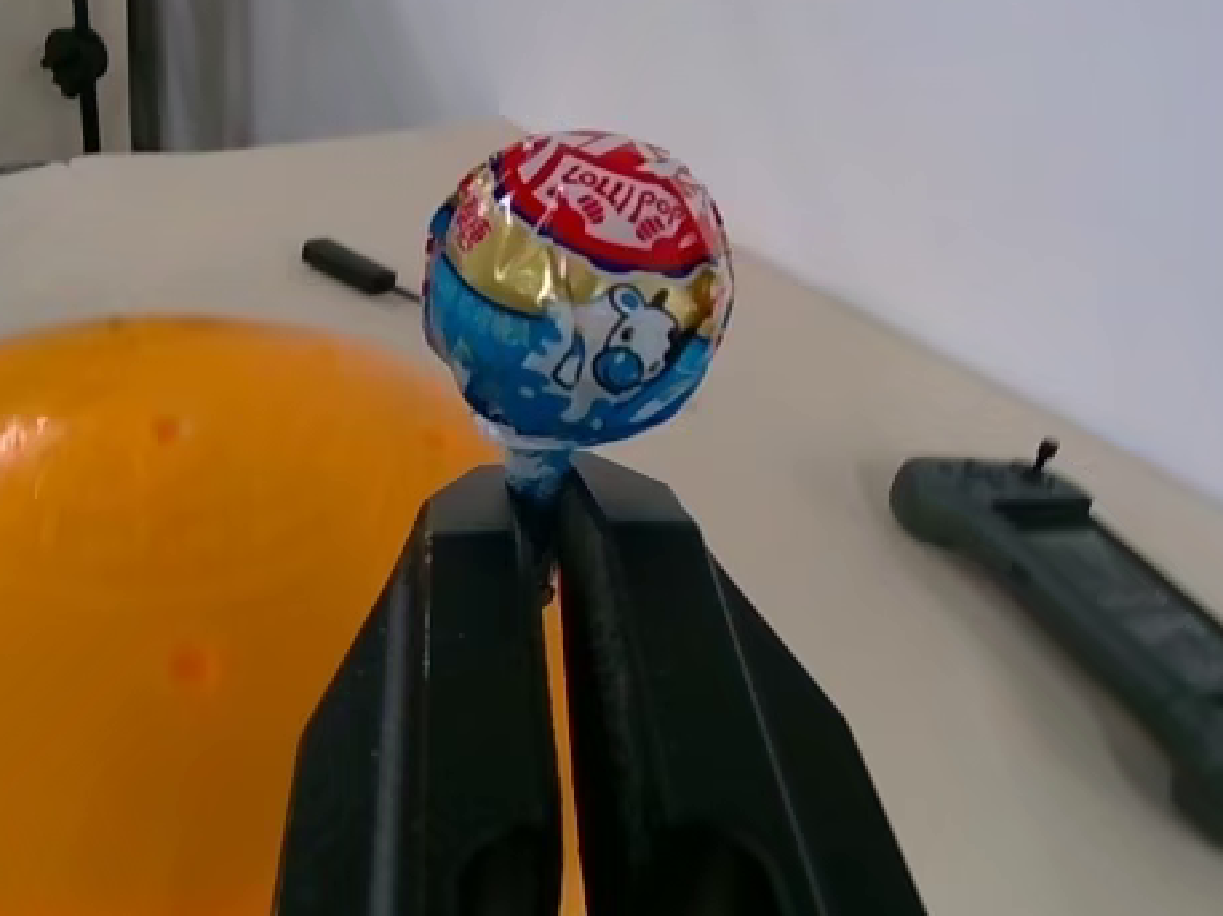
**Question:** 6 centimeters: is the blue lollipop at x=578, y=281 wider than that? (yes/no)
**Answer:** No.

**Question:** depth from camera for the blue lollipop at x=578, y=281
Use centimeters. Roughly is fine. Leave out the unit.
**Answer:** 8

